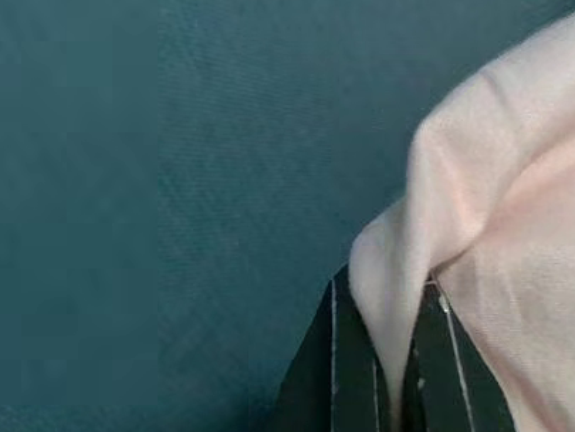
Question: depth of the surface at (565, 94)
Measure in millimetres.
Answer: About 103 mm

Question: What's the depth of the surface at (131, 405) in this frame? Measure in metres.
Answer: About 0.165 m

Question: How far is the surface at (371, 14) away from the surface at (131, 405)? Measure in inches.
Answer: About 6.0 in

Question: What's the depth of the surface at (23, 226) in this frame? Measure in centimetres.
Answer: About 13.5 cm

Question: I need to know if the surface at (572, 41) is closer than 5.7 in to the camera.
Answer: Yes

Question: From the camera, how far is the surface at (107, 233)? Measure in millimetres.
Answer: About 149 mm

